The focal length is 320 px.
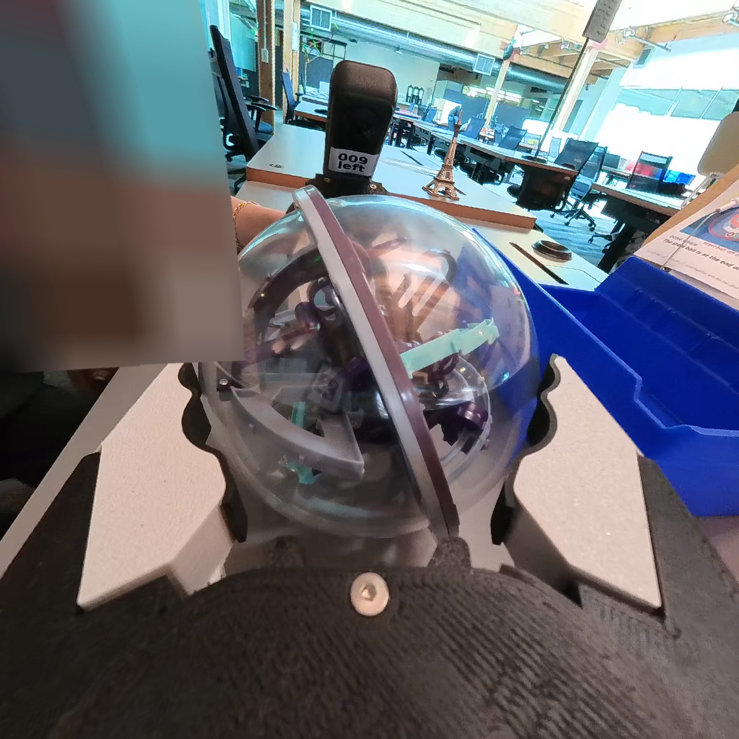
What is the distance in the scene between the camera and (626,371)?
17.3 cm

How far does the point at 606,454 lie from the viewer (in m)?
0.078

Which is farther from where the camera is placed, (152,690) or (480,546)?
(480,546)

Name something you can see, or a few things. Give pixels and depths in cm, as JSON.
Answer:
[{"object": "small tower model", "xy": [446, 166], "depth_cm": 83.7}, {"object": "maze ball", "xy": [371, 400], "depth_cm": 9.9}, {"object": "printed sheet", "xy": [726, 241], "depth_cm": 33.5}]

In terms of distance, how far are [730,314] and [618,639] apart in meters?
0.388

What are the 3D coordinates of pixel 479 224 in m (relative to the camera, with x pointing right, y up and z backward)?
(0.277, 0.368, -0.818)

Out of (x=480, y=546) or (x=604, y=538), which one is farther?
(x=480, y=546)

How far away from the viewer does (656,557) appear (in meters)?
0.059

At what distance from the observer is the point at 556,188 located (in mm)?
3294

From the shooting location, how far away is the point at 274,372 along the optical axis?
10.6 cm

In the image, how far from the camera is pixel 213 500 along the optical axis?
0.220 feet

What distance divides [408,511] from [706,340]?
374 millimetres

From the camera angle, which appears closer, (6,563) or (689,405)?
(6,563)

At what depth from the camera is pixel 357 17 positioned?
4.914 m

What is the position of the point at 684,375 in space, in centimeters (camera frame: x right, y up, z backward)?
(31.0, -0.5, -32.0)

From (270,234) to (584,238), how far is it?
5379 mm

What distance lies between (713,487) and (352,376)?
240 millimetres

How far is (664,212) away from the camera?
5.241ft
